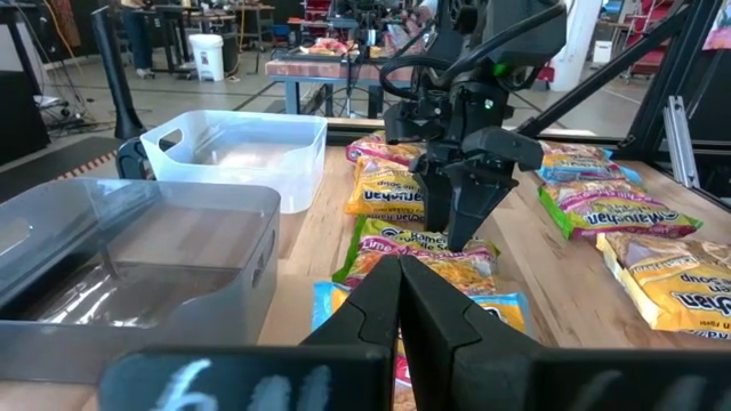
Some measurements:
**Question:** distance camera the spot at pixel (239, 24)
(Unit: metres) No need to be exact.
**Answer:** 5.21

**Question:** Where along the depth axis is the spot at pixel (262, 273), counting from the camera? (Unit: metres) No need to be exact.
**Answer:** 0.26

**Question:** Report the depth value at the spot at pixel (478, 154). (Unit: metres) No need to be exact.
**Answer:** 0.31

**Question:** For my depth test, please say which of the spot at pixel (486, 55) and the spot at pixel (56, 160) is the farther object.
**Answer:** spot at pixel (56, 160)

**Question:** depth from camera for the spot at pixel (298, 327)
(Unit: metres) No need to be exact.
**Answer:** 0.28

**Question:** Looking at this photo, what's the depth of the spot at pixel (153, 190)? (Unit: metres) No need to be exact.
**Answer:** 0.32

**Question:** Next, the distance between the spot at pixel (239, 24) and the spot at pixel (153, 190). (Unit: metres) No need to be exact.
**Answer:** 5.78

